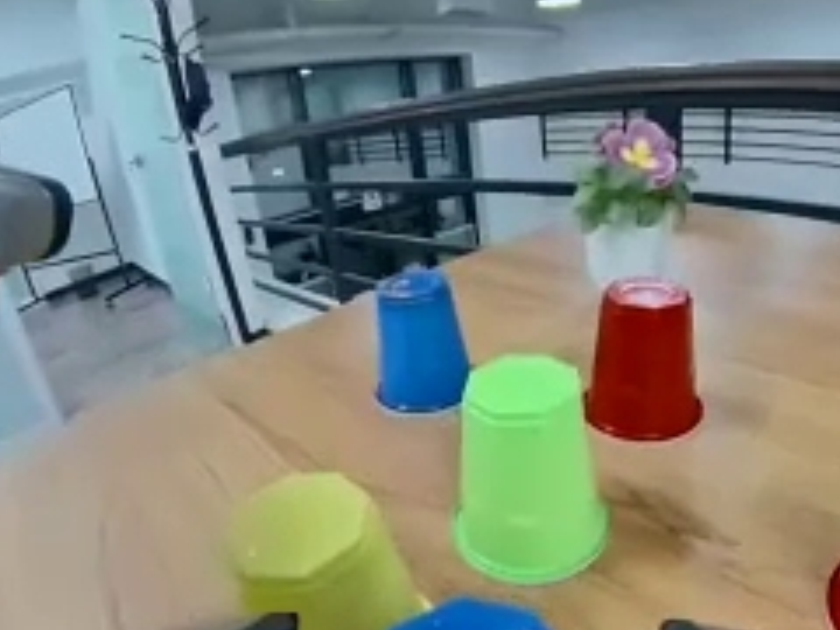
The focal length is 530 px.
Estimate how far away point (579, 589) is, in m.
0.209
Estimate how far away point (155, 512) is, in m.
0.272
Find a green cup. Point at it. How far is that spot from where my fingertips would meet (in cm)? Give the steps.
Where the fingertips would meet: pixel (439, 628), depth ~ 10.7 cm
Green cup: pixel (526, 470), depth ~ 20.0 cm
Forward = object depth - fingertip depth = 20.0 - 10.7 = 9.3 cm
Right of the fingertips ~ 2.8 cm
Down from the fingertips ~ -1.8 cm
Distance = sqrt(forward**2 + right**2 + down**2) = sqrt(9.3**2 + 2.8**2 + (-1.8)**2) = 9.9 cm
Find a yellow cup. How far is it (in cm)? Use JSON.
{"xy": [323, 593], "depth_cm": 13.7}
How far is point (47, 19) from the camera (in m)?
2.974
